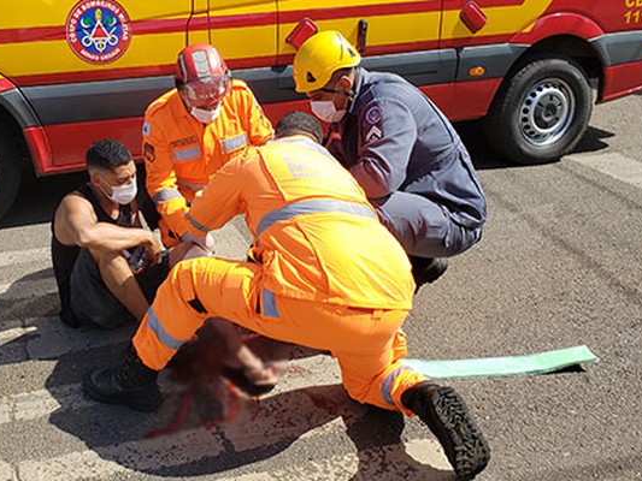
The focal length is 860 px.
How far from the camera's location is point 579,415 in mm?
3636

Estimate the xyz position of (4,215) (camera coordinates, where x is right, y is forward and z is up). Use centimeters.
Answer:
(-202, 548, 16)

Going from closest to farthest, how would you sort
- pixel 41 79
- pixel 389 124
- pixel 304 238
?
pixel 304 238
pixel 389 124
pixel 41 79

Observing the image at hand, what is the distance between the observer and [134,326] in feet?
14.2

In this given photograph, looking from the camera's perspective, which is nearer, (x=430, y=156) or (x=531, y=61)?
(x=430, y=156)

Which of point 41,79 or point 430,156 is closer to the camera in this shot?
point 430,156

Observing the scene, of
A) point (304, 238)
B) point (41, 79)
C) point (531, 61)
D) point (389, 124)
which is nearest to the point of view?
point (304, 238)

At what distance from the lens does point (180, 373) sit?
394cm

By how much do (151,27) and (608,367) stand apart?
3176 mm

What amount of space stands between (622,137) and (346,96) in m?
4.16

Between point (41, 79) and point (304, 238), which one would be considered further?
point (41, 79)

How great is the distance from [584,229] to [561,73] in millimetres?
1522

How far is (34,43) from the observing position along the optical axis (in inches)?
192

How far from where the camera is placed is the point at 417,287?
15.1ft

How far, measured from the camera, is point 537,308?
14.9 ft

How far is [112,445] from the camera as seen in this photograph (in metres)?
3.44

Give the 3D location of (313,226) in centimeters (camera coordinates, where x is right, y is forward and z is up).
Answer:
(-3, 311, 5)

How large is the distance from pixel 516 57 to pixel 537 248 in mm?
1641

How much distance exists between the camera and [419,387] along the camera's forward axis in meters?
3.31

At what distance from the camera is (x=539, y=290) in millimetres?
4723

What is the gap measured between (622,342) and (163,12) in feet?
10.3

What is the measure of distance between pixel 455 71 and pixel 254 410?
127 inches

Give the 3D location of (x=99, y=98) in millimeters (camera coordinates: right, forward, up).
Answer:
(-1327, 5153, 855)
